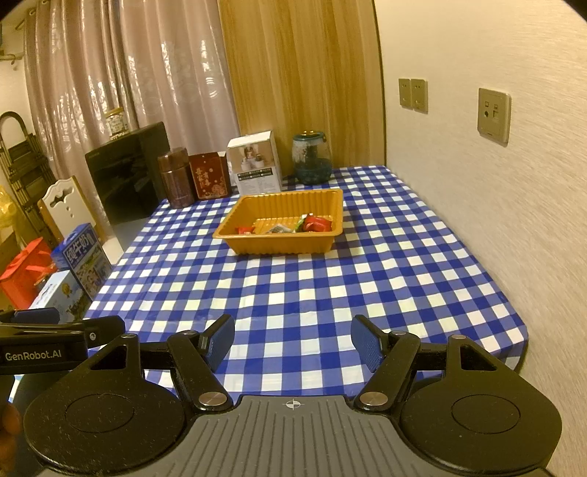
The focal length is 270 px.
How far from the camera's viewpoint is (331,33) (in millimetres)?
665

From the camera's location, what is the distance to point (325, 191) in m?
0.666

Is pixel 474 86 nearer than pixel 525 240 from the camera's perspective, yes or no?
No

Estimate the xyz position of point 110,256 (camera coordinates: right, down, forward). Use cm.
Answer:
(-98.4, 1.5, 125.0)

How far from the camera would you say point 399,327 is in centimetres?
38.3

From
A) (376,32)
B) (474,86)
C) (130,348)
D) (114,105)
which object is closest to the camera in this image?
(130,348)

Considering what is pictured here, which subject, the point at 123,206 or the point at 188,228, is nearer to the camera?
the point at 188,228

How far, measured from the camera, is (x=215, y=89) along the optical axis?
4.691ft

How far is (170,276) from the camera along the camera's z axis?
0.569 metres

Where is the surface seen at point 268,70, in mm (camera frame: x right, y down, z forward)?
(-80, -584, 736)

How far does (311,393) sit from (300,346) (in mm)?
80

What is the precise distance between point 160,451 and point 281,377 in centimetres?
33.5

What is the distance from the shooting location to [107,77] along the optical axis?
4.104 feet

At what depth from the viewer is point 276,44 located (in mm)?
682

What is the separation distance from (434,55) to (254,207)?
0.598 meters

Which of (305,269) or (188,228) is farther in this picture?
(188,228)

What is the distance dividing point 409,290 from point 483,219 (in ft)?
0.692

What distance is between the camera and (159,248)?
0.680 metres

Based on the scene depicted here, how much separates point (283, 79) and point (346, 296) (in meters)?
0.713

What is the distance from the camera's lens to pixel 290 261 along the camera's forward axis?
1.839ft

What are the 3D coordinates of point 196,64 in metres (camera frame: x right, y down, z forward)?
(-0.599, -1.183, 1.337)

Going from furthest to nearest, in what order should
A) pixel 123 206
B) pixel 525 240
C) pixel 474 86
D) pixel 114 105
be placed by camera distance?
pixel 114 105, pixel 123 206, pixel 474 86, pixel 525 240

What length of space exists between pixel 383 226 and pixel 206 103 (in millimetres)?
1471
